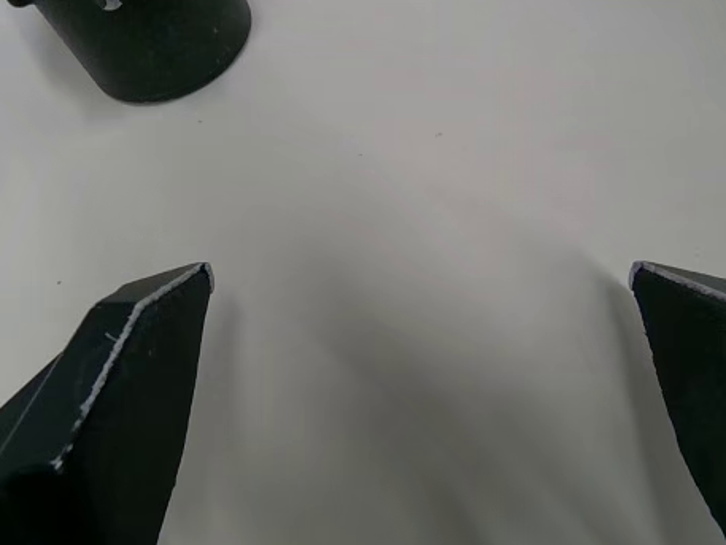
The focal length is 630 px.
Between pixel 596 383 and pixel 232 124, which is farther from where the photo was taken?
pixel 232 124

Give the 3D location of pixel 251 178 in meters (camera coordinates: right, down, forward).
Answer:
(-0.024, -0.020, 0.136)

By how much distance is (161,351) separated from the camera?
81 millimetres

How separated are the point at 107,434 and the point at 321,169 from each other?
0.259ft

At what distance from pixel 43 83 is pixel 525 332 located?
0.461 ft

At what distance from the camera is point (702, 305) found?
0.261 feet

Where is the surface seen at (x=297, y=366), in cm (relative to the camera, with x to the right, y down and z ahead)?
(-1.2, 1.6, 11.3)

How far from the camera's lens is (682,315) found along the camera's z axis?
84 millimetres

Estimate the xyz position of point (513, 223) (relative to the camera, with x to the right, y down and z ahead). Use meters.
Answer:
(0.028, -0.009, 0.118)

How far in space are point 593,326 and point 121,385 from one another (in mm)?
76

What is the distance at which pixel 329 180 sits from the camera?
0.429ft

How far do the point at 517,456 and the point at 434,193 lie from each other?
0.05 m

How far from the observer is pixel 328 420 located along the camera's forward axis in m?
0.11

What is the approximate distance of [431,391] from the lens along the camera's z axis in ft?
0.35

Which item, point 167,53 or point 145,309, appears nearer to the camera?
point 145,309

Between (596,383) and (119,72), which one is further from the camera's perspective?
(119,72)

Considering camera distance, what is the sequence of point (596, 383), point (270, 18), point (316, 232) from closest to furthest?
point (596, 383), point (316, 232), point (270, 18)

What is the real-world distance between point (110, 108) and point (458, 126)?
88 mm

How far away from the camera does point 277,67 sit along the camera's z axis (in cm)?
15.2

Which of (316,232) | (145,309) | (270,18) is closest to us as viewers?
(145,309)

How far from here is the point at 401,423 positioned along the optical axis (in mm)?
105

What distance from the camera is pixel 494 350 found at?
0.355ft

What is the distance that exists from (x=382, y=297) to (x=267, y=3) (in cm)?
9.4
